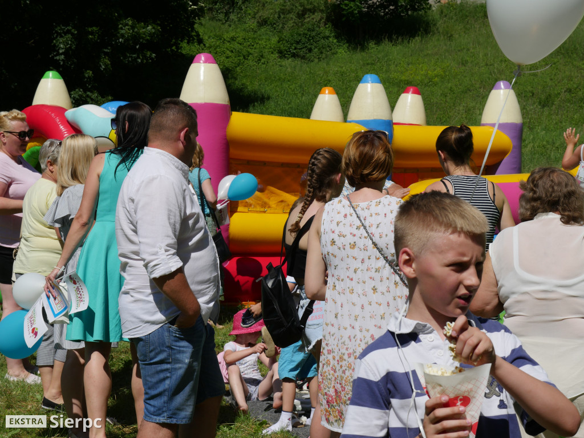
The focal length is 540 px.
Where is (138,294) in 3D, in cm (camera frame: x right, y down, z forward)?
(-64, 32, 229)

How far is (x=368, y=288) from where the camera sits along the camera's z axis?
233 centimetres

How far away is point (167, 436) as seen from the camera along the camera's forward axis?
225 cm

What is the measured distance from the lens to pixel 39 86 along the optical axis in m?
7.00

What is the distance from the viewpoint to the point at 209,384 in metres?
2.54

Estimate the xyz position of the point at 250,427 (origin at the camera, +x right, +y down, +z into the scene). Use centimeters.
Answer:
(-27, 132, 345)

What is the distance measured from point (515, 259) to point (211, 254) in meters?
1.27

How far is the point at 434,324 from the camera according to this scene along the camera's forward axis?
1.32 meters

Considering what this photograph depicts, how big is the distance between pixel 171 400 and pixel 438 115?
633 inches

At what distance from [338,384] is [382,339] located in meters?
1.07

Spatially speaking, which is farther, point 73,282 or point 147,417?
point 73,282

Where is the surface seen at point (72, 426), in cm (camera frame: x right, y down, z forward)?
(-121, 115, 302)

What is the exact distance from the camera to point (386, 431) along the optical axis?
4.22 feet

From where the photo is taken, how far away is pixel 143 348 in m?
2.26

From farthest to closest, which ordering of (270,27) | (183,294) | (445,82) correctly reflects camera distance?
(270,27) → (445,82) → (183,294)

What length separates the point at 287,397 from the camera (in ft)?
11.3

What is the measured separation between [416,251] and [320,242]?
116 cm

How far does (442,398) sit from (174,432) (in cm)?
156

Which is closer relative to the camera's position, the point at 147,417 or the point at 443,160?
the point at 147,417

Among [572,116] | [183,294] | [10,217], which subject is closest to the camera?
[183,294]

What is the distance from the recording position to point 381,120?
6.09 meters

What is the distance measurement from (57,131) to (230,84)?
51.5 ft

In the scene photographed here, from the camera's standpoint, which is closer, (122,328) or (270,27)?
(122,328)
